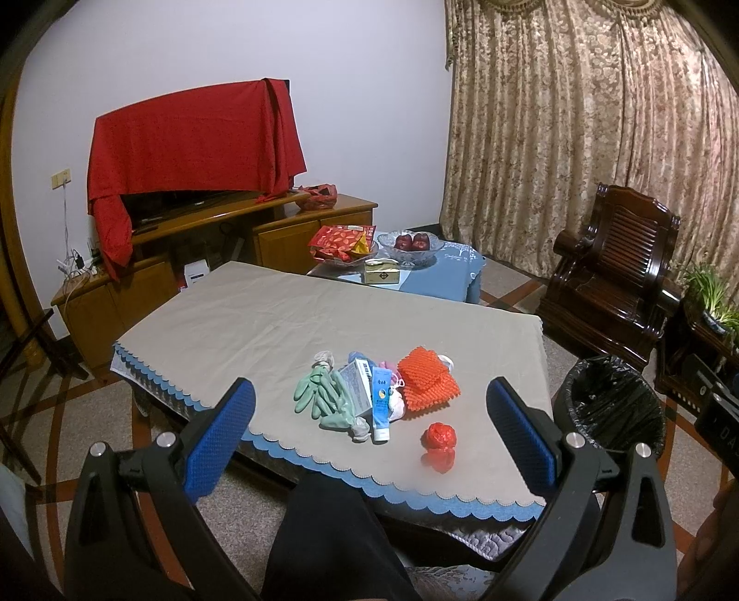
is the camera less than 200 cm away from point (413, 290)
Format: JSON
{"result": true}
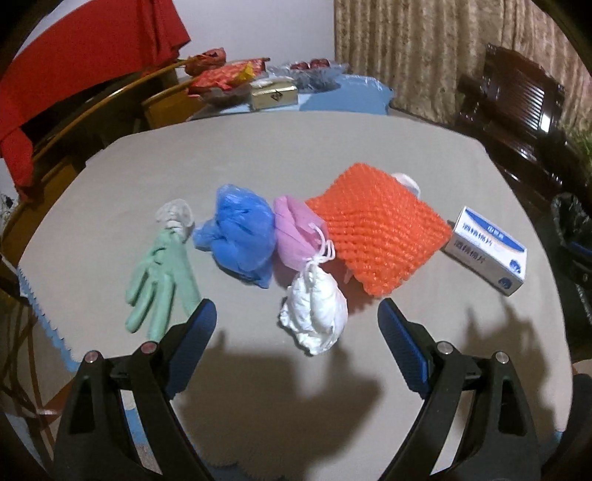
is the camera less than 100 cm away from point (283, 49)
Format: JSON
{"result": false}
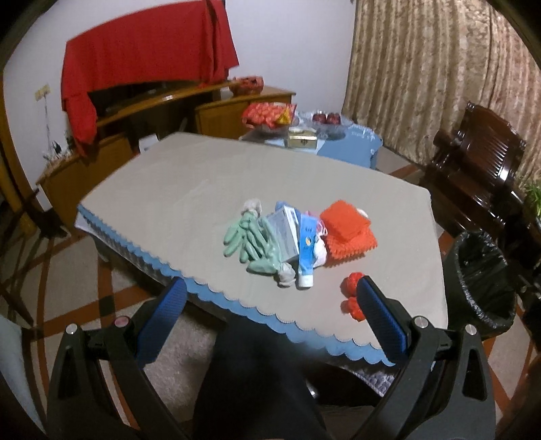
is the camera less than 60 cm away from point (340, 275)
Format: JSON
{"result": true}
